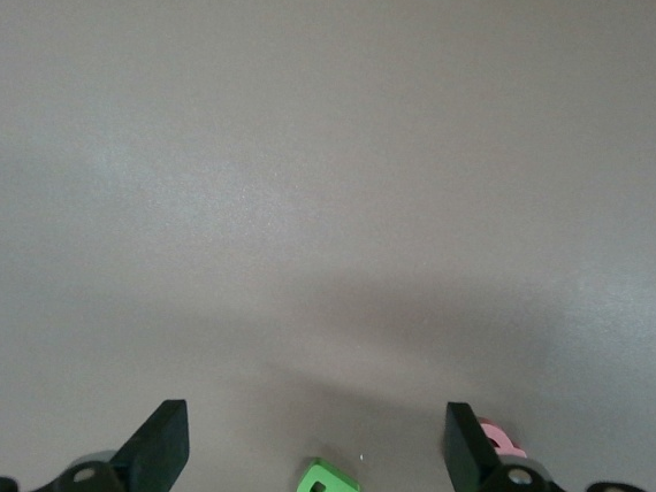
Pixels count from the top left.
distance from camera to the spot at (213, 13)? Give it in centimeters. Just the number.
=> 25.2
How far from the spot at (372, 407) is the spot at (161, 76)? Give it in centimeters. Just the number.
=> 21.8
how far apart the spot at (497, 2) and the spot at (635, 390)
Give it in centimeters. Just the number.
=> 22.7
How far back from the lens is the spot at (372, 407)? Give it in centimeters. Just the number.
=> 24.3
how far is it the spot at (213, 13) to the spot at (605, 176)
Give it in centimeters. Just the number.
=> 23.5
